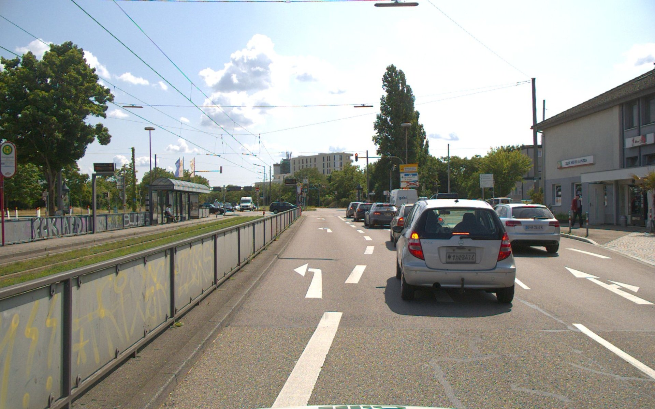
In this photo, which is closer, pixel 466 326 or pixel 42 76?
pixel 466 326

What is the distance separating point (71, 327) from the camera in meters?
3.75

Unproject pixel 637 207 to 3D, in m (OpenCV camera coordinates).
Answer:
(16.39, 0.30, 29.68)

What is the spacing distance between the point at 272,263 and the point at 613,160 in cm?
2627

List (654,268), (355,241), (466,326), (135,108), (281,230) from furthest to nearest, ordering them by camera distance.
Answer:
(135,108), (281,230), (355,241), (654,268), (466,326)

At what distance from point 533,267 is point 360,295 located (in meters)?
5.89

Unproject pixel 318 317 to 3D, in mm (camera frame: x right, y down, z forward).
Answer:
(-193, 1491, 7429)

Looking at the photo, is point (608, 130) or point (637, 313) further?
point (608, 130)

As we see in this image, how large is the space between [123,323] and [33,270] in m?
11.2

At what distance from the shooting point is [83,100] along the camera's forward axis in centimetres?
4230

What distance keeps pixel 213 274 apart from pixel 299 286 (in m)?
1.92

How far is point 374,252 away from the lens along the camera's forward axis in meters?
17.1

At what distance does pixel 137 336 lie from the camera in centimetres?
512

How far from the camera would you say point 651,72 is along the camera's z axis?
35.0 metres

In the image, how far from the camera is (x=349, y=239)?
75.6 feet

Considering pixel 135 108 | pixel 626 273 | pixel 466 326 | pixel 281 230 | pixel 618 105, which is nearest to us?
pixel 466 326

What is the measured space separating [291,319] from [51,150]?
130 ft

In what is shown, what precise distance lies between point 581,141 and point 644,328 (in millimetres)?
31672

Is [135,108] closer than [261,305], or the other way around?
[261,305]

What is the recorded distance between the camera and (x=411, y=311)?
7.92 m

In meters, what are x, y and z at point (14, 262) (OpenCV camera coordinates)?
(-9.10, 1.67, 15.73)

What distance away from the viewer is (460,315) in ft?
25.2

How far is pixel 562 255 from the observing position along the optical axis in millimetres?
15994
